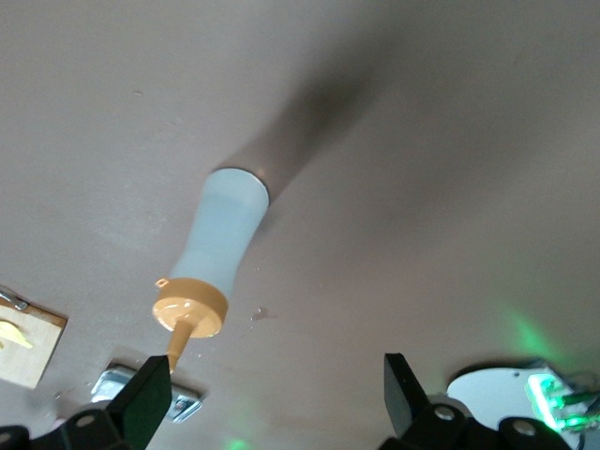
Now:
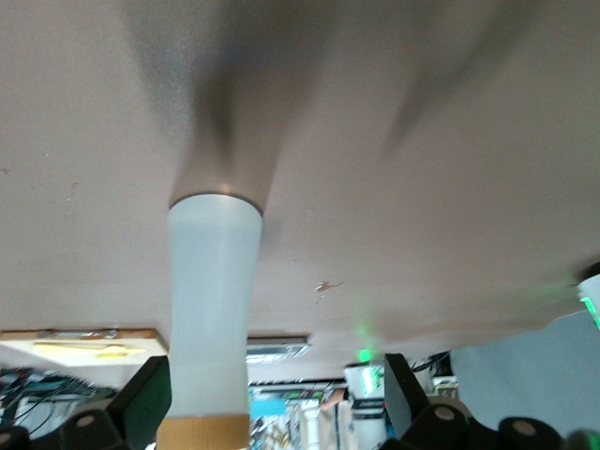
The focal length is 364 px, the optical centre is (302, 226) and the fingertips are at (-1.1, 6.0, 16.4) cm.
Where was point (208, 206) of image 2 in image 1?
[244, 179]
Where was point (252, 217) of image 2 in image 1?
[263, 205]
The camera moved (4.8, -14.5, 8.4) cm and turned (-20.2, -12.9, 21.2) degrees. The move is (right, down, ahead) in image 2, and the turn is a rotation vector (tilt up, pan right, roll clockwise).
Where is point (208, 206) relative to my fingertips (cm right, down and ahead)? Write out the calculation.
Match in image 1: (244, 179)
Lens distortion: small
Corrected for the turn = (244, 179) rotated by (20.2, 12.9, -21.2) degrees = (284, 53)
Parallax in y = 53 − 206 = -153 px
Pixels from centre = 53 − 226 = -173 px
Depth = (focal length × move down − pixels from centre × move ahead) ÷ parallax = (364 × (-14.5) − (-173) × 8.4) ÷ (-153) = (-5278 − (-1453.2)) ÷ (-153) = -3824.8 ÷ (-153) = 25.0 cm
Right of the camera = (x − centre x) × depth ÷ focal length = (208 − 302) × 25.0 ÷ 364 = -6.5 cm
Down from the camera = (y − centre y) × depth ÷ focal length = (206 − 226) × 25.0 ÷ 364 = -1.4 cm
Offset = (right, down, depth) − fingertips = (-6.5, -1.4, 25.0) − (-1.1, 6.0, 16.4) = (-5.4, -7.4, 8.6) cm
Between the fingers? no
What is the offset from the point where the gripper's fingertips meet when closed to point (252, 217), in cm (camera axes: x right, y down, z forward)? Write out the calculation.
Match in image 1: (263, 205)
Lens distortion: small
Corrected for the turn = (263, 205) rotated by (20.2, 12.9, -21.2) degrees = (314, 72)
Parallax in y = 72 − 217 = -145 px
Pixels from centre = 72 − 226 = -154 px
Depth = (focal length × move down − pixels from centre × move ahead) ÷ parallax = (364 × (-14.5) − (-154) × 8.4) ÷ (-145) = (-5278 − (-1293.6)) ÷ (-145) = -3984.4 ÷ (-145) = 27.5 cm
Right of the camera = (x − centre x) × depth ÷ focal length = (252 − 302) × 27.5 ÷ 364 = -3.8 cm
Down from the camera = (y − centre y) × depth ÷ focal length = (217 − 226) × 27.5 ÷ 364 = -0.7 cm
Offset = (right, down, depth) − fingertips = (-3.8, -0.7, 27.5) − (-1.1, 6.0, 16.4) = (-2.7, -6.7, 11.1) cm
Between the fingers? no
